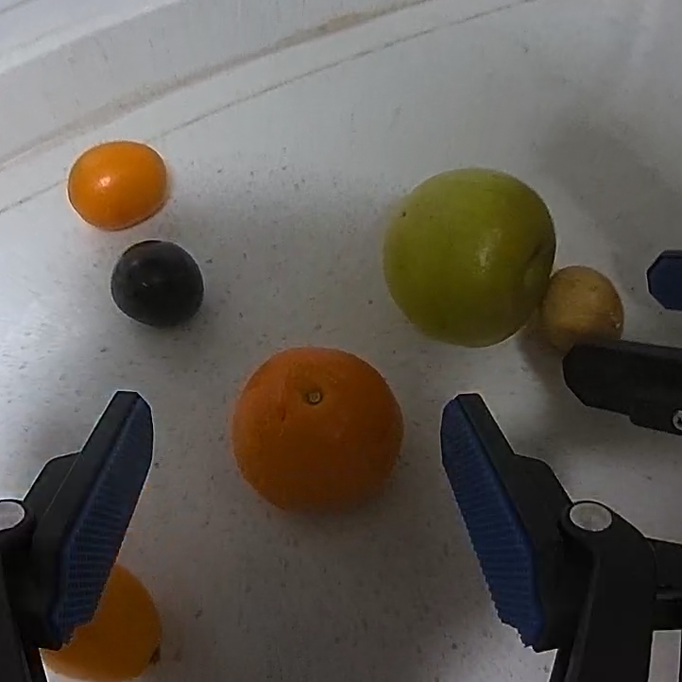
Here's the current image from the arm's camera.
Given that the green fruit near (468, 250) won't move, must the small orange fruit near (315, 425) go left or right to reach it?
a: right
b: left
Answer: a
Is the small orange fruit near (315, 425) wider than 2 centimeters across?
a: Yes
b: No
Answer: a
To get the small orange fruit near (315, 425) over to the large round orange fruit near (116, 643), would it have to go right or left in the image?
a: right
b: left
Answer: b
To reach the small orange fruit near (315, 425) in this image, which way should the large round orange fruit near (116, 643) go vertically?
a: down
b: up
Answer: b
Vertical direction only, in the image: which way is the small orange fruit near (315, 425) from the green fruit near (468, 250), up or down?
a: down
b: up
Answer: a
